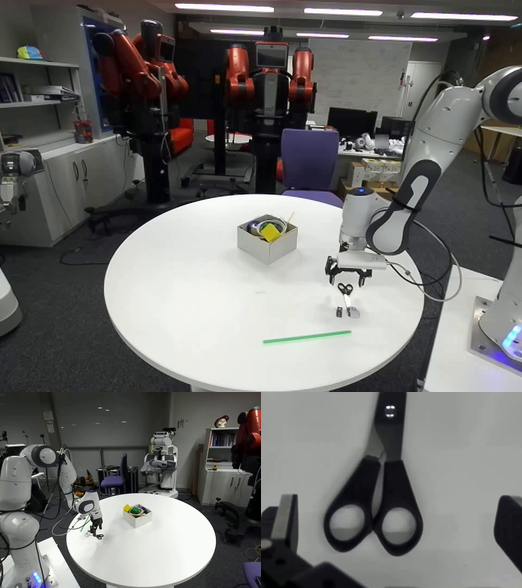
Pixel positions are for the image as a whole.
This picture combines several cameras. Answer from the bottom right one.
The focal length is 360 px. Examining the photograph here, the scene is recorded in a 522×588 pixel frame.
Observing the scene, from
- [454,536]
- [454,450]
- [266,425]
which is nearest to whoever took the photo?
[266,425]

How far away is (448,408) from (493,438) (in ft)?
0.091

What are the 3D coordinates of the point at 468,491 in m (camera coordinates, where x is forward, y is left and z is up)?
(0.197, -0.038, 0.000)

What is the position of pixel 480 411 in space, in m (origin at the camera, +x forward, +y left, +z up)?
(0.179, -0.041, 0.037)

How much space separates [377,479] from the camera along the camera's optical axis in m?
0.185

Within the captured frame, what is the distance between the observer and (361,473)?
7.08 inches

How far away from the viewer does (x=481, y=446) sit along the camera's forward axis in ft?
0.614

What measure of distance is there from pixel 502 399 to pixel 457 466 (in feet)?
0.123

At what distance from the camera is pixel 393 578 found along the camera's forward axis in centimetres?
21.5

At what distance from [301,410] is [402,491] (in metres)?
0.065

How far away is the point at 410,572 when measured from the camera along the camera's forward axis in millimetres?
214

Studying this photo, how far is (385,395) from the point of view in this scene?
0.551 feet

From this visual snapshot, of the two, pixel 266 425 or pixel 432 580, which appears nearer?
pixel 266 425

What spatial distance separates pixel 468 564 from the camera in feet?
0.713

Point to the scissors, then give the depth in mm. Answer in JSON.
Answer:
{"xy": [391, 411], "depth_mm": 172}

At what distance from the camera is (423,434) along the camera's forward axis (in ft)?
0.590

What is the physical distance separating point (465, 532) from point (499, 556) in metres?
0.026

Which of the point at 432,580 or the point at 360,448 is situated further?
the point at 432,580
